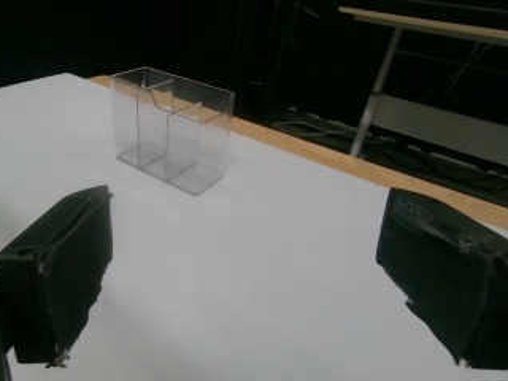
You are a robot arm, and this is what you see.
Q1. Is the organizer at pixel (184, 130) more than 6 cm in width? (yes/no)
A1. yes

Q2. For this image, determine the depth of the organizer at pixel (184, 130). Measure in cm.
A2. around 34.1 cm

